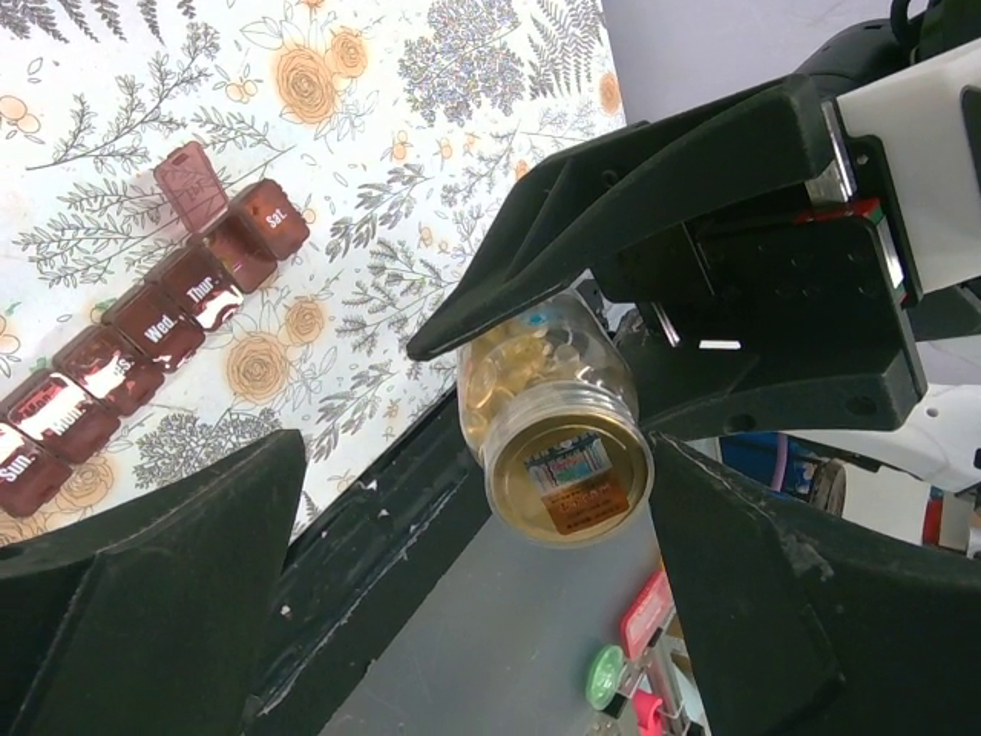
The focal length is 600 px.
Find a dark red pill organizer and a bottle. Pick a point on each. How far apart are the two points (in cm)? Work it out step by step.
Dark red pill organizer: at (59, 417), depth ≈ 25.9 cm
Bottle: at (546, 394), depth ≈ 14.2 cm
Gap in the image plane ≈ 19.9 cm
Depth gap = 25.9 - 14.2 = 11.7 cm
Total distance = √(gap in the image plane² + depth gap²) = √(19.9² + 11.7²) = 23.1 cm
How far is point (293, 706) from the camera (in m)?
0.396
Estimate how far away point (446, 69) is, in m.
0.441
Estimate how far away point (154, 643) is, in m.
0.082
